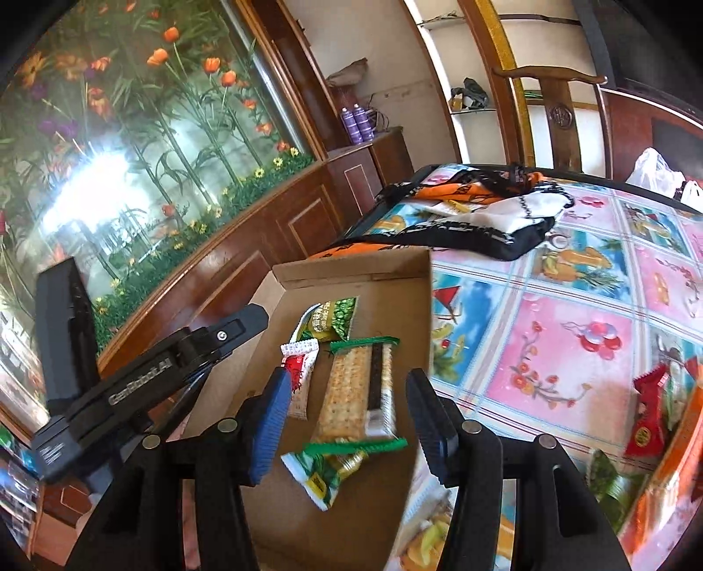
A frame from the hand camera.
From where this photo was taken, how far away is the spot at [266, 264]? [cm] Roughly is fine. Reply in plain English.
Along the camera's viewing axis, the spot at [266, 264] is 108 centimeters out.

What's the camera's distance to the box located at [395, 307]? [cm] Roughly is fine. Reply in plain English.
The estimated depth of the box located at [395, 307] from the camera is 27 centimeters.

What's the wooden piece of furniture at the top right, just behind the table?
a chair

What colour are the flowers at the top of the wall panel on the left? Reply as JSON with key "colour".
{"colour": "orange"}

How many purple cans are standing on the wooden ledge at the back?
two

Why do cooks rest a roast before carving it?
Resting lets the juices settle back into the meat so less runs out when it's cut.

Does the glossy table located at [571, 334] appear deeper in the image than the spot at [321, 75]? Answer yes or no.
No.

